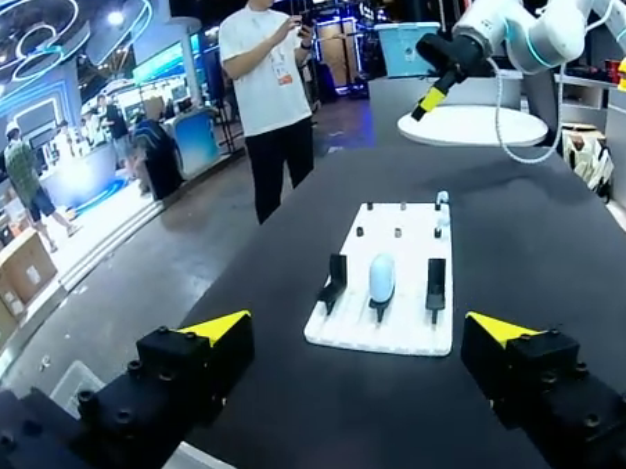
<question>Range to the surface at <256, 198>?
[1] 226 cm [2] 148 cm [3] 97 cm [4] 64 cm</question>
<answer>2</answer>
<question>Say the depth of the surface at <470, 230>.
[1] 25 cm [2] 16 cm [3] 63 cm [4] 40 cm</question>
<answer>4</answer>
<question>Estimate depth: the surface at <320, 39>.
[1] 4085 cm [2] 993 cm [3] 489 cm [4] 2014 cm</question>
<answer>3</answer>
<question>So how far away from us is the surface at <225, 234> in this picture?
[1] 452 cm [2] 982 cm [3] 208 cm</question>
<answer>3</answer>
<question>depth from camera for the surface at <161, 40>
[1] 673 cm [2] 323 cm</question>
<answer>2</answer>
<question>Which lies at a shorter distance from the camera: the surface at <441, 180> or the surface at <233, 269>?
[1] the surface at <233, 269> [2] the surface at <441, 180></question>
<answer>1</answer>
